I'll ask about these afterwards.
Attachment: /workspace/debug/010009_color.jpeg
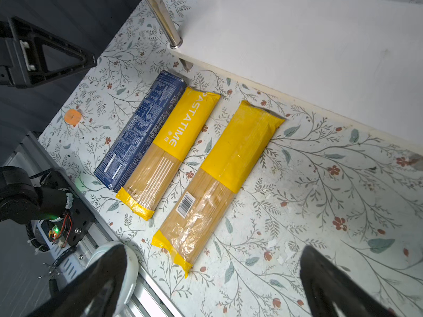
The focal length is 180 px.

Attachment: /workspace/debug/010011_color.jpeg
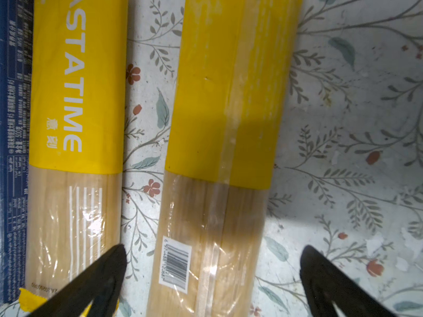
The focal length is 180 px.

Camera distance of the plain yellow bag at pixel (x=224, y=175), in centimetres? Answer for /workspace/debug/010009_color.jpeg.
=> 30.5 cm, roughly.
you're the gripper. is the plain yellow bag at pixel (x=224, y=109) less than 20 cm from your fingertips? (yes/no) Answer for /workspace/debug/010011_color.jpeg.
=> yes
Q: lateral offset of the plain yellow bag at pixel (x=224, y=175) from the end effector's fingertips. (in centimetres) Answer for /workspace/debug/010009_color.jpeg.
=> Something like 2.1 cm to the right.
